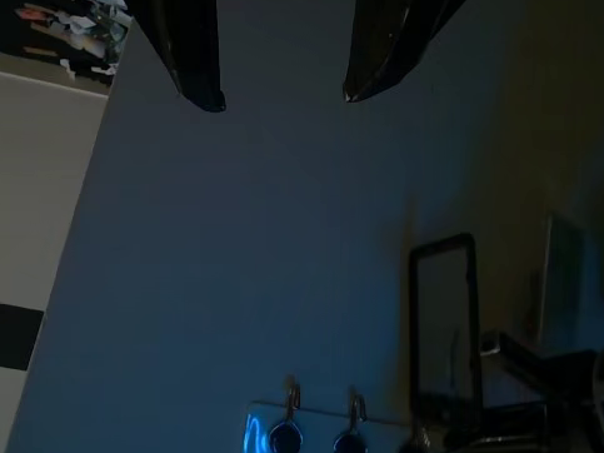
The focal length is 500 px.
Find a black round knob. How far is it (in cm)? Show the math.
Pixel: (349, 446)
Opposite edges: (334, 448), (367, 448)
Apparent size = 367 - 334 = 33 px
Physical size ≈ 2.4 cm
Distance from the camera = focal length · physical size / apparent size = 500 · 2.4 / 33 = 36.4 cm
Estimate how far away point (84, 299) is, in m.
0.342
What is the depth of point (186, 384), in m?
0.344
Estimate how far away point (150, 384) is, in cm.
33.9
